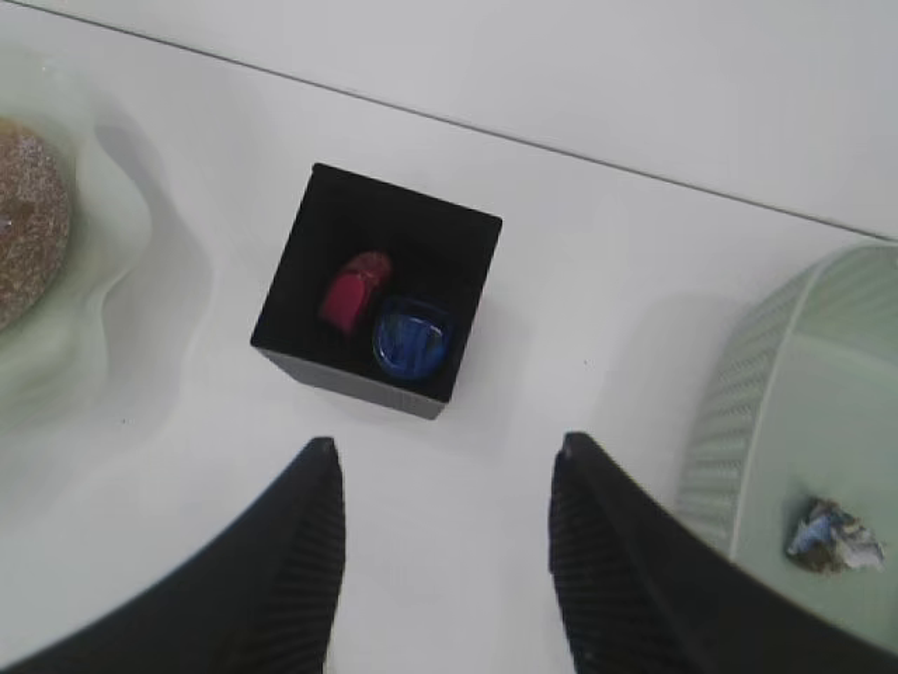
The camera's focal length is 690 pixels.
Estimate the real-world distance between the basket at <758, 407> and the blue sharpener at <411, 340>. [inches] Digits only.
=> 6
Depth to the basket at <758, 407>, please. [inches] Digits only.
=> 10
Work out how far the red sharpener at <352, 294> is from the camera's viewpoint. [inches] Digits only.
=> 11
